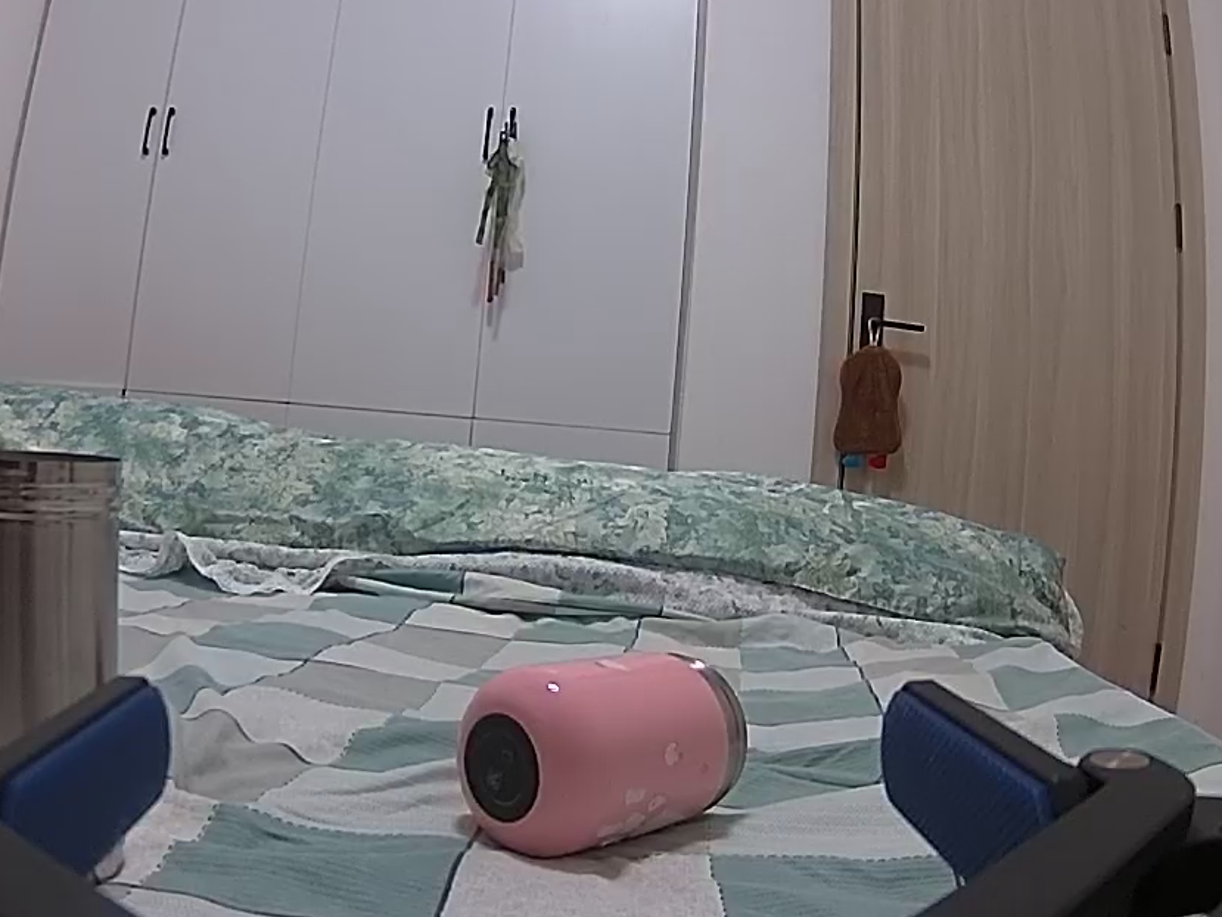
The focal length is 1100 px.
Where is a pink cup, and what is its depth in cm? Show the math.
Location: (602, 752)
Edges: (591, 660), (615, 844)
Apparent size = √((615 - 591)² + (844 - 660)²) = 186 px
Real size ≈ 7.9 cm
Depth = focal length · real size / apparent size = 1100 · 7.9 / 186 = 46.7 cm
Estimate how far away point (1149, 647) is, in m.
2.20
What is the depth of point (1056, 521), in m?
2.25
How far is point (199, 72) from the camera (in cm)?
256.1
